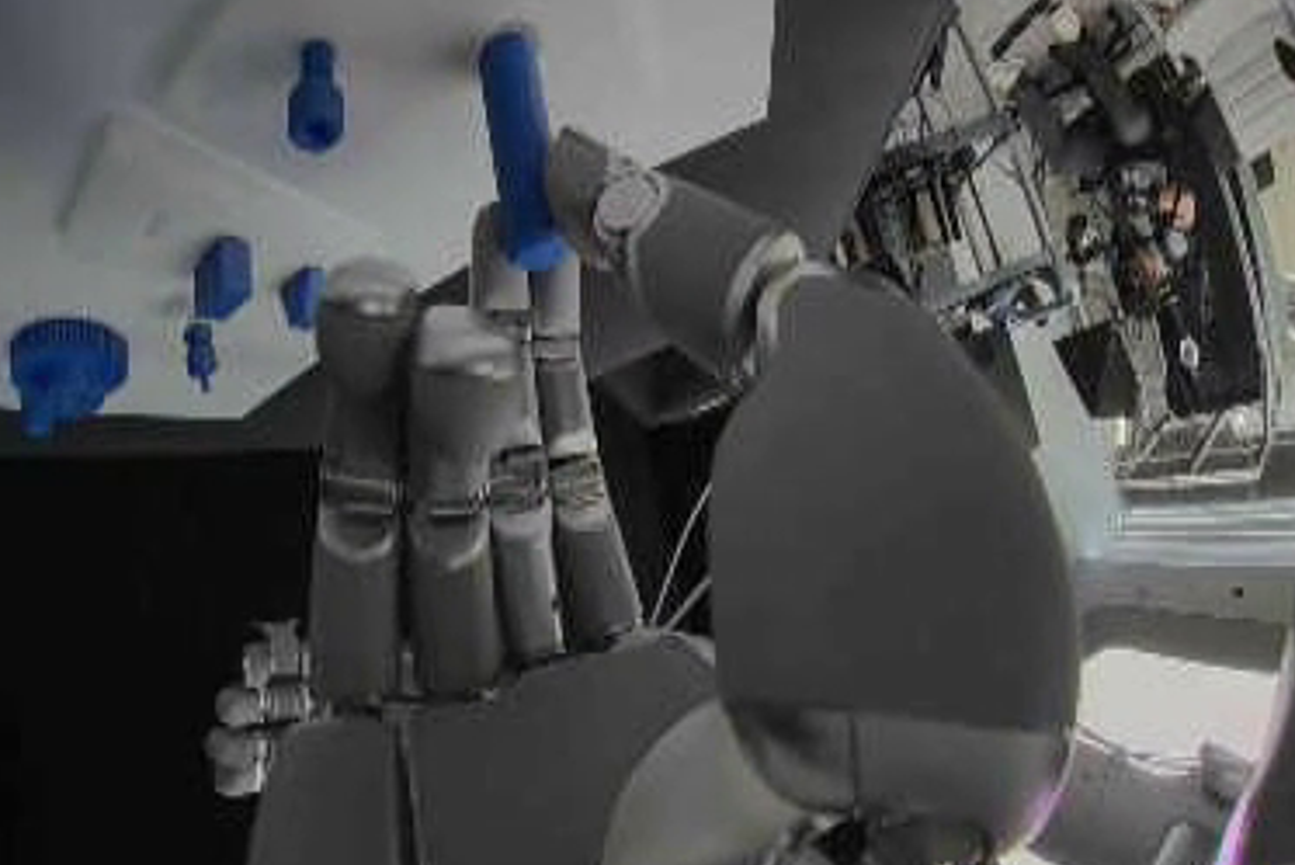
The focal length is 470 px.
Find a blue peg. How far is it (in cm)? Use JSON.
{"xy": [519, 137], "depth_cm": 10.8}
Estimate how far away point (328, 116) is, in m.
0.084
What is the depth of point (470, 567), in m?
0.081
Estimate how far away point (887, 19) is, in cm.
16.4
